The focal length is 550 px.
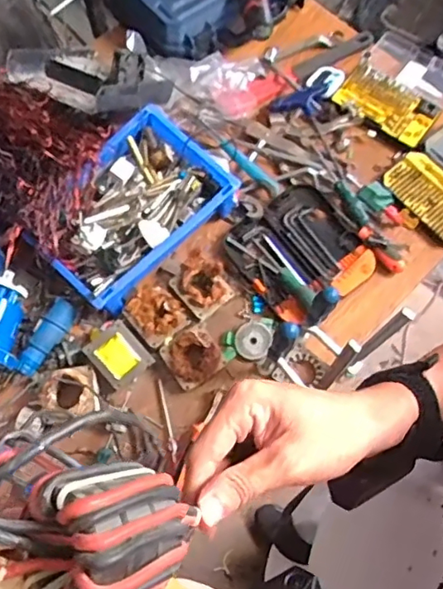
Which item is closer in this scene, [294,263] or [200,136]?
[294,263]

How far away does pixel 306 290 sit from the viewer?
934 millimetres

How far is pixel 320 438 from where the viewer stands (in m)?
0.30

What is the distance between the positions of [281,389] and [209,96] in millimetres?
897

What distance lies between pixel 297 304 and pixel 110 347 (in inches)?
12.45

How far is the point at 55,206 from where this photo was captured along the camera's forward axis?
890 millimetres

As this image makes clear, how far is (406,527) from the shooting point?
39.2 cm

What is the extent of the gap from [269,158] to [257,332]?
1.173 ft

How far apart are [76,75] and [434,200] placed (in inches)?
27.09

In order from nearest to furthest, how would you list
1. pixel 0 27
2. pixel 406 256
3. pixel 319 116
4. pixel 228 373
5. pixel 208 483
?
pixel 208 483, pixel 228 373, pixel 406 256, pixel 319 116, pixel 0 27

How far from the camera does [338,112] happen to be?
1.09 meters

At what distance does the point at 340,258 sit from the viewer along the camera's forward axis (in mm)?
981

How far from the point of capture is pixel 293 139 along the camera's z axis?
1.08 metres

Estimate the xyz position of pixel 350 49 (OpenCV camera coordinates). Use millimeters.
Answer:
(282, -532, 1225)

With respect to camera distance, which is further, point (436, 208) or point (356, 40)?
point (356, 40)

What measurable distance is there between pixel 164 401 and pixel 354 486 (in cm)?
55.3

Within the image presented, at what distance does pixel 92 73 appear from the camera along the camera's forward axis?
101.1cm

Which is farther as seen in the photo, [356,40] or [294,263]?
[356,40]

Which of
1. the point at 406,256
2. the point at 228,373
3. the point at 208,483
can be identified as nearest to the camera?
the point at 208,483

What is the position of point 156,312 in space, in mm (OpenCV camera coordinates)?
(-105, 30, 894)

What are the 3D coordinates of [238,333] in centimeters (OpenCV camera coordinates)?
(2.9, 6.6, 90.2)

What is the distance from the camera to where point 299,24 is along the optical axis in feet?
4.21
